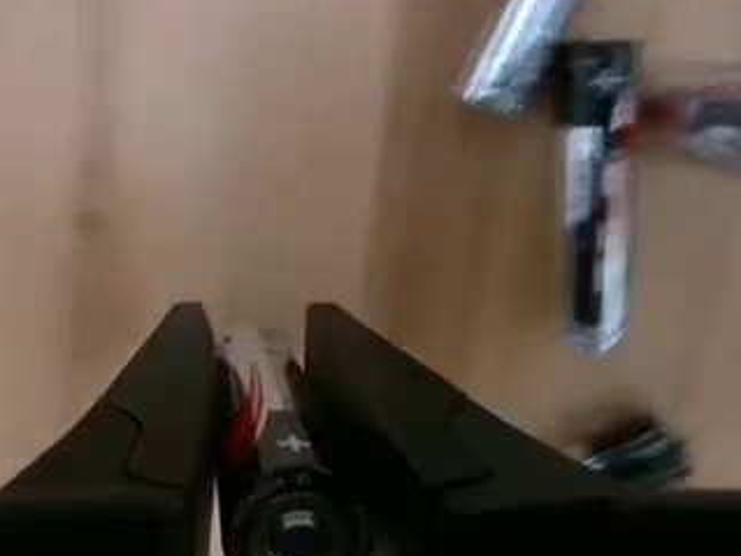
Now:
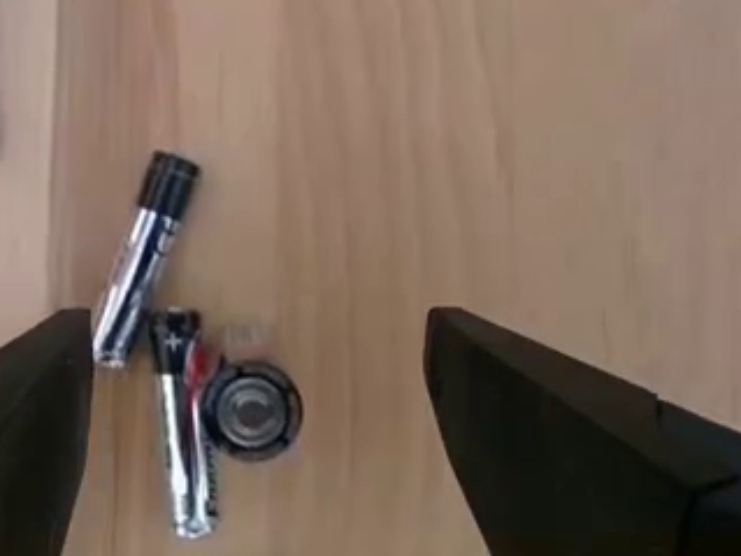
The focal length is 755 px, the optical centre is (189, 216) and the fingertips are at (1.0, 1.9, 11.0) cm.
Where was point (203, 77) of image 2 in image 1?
out of view
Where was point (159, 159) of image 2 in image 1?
out of view
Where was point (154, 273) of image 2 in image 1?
out of view
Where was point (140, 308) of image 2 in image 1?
[558, 28]
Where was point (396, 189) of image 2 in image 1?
out of view
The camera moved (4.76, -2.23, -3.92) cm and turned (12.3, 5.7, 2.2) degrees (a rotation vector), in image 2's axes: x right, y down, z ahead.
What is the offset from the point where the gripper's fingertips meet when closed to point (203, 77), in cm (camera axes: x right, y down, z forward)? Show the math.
Match in image 1: out of view, so can't triangulate
Estimated depth: about 15.6 cm
Right of the camera = (x - centre x) * depth / focal length = (203 - 189) * 15.6 / 755 = 0.3 cm
Down from the camera = (y - centre y) * depth / focal length = (77 - 216) * 15.6 / 755 = -2.9 cm
Offset = (right, down, depth) - fingertips = (0.3, -2.9, 15.6) - (1.0, 1.9, 11.0) = (-0.7, -4.8, 4.6) cm
Between the fingers? no
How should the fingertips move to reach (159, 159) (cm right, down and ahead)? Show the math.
Match in image 1: out of view, so can't triangulate
Estimated depth: about 14.8 cm
Right of the camera = (x - centre x) * depth / focal length = (159 - 189) * 14.8 / 755 = -0.6 cm
Down from the camera = (y - centre y) * depth / focal length = (159 - 216) * 14.8 / 755 = -1.1 cm
Offset = (right, down, depth) - fingertips = (-0.6, -1.1, 14.8) - (1.0, 1.9, 11.0) = (-1.6, -3.0, 3.8) cm
Between the fingers? no
